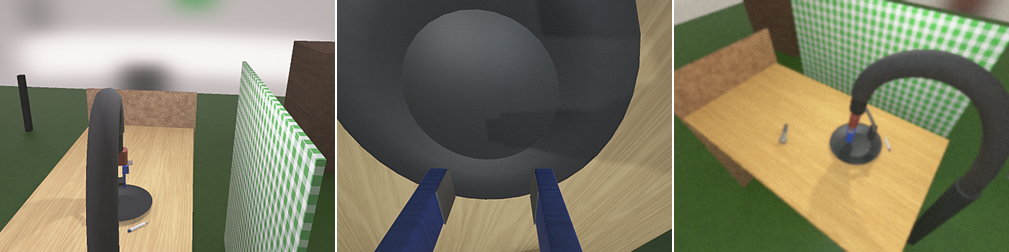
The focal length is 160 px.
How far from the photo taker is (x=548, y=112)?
141 mm

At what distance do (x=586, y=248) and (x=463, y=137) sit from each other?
0.343m

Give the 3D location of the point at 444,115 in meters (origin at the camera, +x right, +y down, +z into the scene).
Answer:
(-0.055, -0.010, 0.146)

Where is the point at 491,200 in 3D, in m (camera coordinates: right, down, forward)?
(-0.018, 0.106, 0.223)

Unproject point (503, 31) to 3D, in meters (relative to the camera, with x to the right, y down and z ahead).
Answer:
(0.000, -0.065, 0.109)

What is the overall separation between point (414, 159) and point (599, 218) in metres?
0.281

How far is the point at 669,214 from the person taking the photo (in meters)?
0.235

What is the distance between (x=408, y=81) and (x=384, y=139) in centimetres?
6.3

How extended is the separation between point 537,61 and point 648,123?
12.8cm

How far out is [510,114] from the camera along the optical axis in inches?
5.64

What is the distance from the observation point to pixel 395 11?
101 mm

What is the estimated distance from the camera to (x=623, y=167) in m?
0.182

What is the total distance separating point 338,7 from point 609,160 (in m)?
0.256

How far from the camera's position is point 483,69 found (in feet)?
0.404

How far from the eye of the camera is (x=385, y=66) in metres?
0.121

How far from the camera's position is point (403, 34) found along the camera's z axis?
0.362ft

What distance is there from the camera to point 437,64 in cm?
12.2
